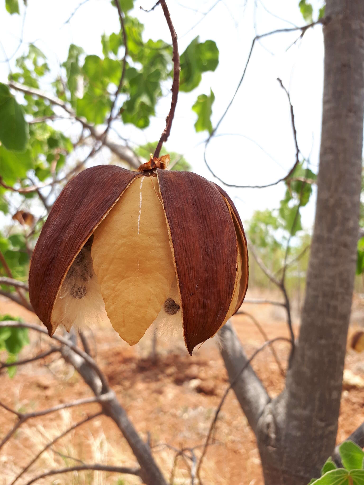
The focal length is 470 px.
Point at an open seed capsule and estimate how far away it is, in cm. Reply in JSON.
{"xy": [139, 254], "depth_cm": 16.4}
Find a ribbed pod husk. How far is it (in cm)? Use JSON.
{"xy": [188, 243], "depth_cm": 16.3}
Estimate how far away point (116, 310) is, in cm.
16.5
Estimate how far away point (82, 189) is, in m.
0.178
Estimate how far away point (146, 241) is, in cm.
16.6
